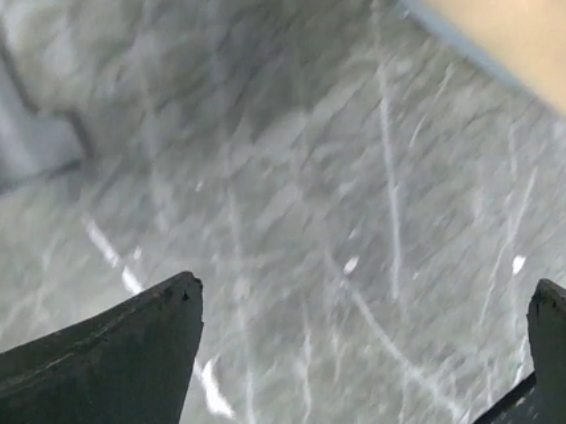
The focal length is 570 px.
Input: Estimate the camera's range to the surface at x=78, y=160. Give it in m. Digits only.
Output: 0.233
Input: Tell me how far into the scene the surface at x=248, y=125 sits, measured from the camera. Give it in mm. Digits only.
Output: 251
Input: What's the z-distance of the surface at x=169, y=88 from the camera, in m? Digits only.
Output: 0.239
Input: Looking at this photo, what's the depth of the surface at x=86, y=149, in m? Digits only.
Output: 0.234
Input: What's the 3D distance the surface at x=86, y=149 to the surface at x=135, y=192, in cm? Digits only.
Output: 2.4
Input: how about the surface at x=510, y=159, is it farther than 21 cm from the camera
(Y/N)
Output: Y
